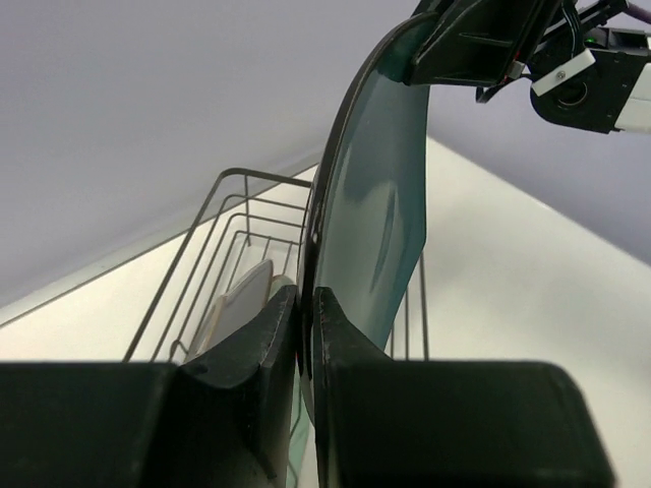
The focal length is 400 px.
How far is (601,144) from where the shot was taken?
666mm

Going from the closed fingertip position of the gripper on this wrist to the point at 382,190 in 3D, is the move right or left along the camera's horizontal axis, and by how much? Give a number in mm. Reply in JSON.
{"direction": "right", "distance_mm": 36}

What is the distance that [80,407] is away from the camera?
31mm

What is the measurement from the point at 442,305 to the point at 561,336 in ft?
0.540

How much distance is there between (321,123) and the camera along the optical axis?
0.693 metres

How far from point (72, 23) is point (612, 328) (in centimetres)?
71.9

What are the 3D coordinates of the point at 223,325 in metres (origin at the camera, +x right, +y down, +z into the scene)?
(-0.072, 0.055, 0.292)

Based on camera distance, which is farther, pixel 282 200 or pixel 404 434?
pixel 282 200

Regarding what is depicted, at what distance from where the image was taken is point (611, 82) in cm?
26.9

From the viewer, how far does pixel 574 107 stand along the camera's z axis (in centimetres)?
28.5

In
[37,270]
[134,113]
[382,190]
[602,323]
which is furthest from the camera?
[602,323]

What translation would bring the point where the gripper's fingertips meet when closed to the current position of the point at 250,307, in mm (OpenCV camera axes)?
(-48, 26, 151)

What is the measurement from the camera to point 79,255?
0.483m

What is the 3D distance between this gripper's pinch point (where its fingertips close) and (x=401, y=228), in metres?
0.103

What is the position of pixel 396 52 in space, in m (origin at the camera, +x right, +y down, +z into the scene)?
(0.034, -0.090, 0.180)

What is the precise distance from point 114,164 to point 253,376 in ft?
1.475

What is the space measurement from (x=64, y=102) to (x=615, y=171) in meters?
0.802

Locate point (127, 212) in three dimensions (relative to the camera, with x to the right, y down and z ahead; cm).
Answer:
(-24.4, -4.7, 49.9)

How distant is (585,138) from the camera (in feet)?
2.221

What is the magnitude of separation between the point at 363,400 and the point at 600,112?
0.335 meters

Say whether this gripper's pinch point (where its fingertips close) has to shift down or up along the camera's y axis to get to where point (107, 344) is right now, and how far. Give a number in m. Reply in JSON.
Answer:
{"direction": "down", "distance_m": 0.087}

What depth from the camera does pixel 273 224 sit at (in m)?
0.587

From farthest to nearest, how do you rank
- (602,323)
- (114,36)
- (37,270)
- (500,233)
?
1. (500,233)
2. (602,323)
3. (37,270)
4. (114,36)

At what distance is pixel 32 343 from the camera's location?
424 mm

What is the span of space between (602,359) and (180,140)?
609mm

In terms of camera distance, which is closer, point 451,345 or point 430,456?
point 430,456
